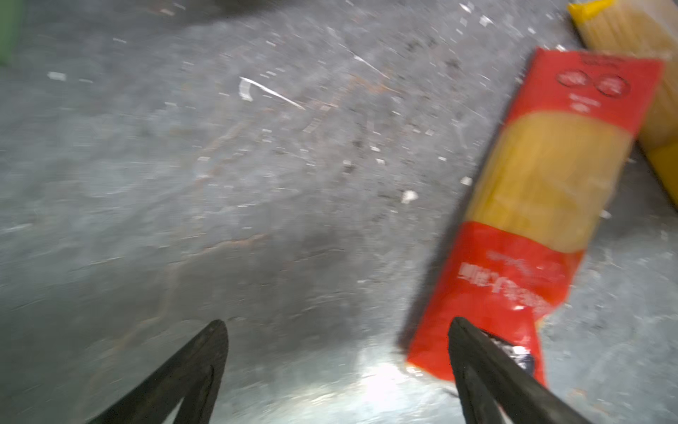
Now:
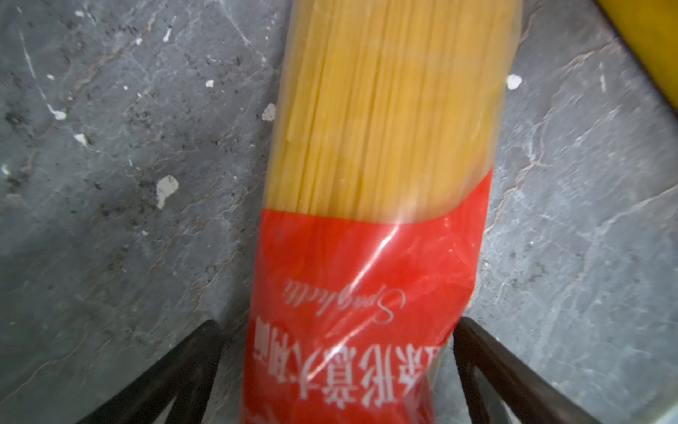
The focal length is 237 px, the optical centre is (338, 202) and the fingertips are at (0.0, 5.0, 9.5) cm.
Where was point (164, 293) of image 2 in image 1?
[394, 242]
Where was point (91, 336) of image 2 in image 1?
[357, 246]
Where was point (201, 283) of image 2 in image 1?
[412, 245]
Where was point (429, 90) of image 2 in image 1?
[566, 202]
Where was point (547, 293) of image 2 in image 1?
[605, 340]
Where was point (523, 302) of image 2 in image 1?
[587, 338]
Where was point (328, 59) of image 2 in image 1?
[519, 174]
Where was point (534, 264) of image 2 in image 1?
[599, 319]
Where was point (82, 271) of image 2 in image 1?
[362, 216]
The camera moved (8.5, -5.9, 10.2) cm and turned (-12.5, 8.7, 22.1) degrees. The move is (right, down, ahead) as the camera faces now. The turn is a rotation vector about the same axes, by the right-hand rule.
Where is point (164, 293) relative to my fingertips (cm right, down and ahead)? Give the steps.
In image 1: (394, 242)
Lens distortion: small
Corrected for the turn = (394, 242) rotated by (12.5, -8.7, -22.1) degrees = (358, 174)
Shift in x = 358 − 164 = 194 px
Pixels from centre = 358 − 338 = 20 px
Depth = (focal length × move right − pixels from centre × move ahead) / shift = (237 × 8.5 − 20 × 10.2) / 194 = (2014.5 − 204) / 194 = 1810.5 / 194 = 9.3 cm
Right of the camera ≈ -6.8 cm
Down from the camera ≈ 3.4 cm
Offset = (right, down, depth) − fingertips = (-6.8, 3.4, 9.3) − (0.0, 5.0, 9.5) = (-6.8, -1.6, -0.2) cm
If I closed now, would that point be between the fingertips? no
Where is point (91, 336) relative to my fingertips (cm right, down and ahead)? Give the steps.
In image 1: (357, 246)
Lens distortion: small
Corrected for the turn = (357, 246) rotated by (12.5, -8.7, -22.1) degrees = (327, 192)
Shift in x = 327 − 91 = 236 px
Pixels from centre = 327 − 338 = -11 px
Depth = (focal length × move right − pixels from centre × move ahead) / shift = (237 × 8.5 − (-11) × 10.2) / 236 = (2014.5 − (-112.2)) / 236 = 2126.7 / 236 = 9.0 cm
Right of the camera ≈ -9.4 cm
Down from the camera ≈ 4.8 cm
Offset = (right, down, depth) − fingertips = (-9.4, 4.8, 9.0) − (0.0, 5.0, 9.5) = (-9.4, -0.2, -0.5) cm
If I closed now, would that point be between the fingertips? no
